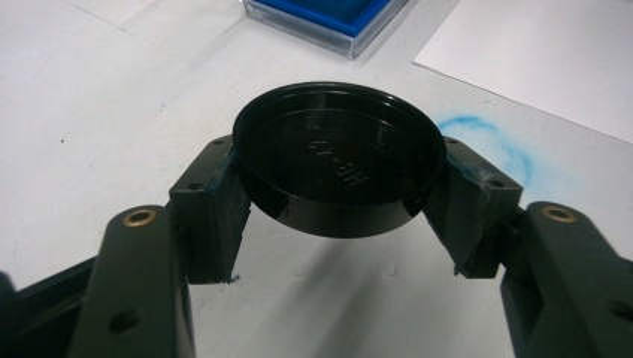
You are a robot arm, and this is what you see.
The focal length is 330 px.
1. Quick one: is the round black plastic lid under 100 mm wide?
Yes.
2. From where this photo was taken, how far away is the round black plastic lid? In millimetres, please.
~90 mm.
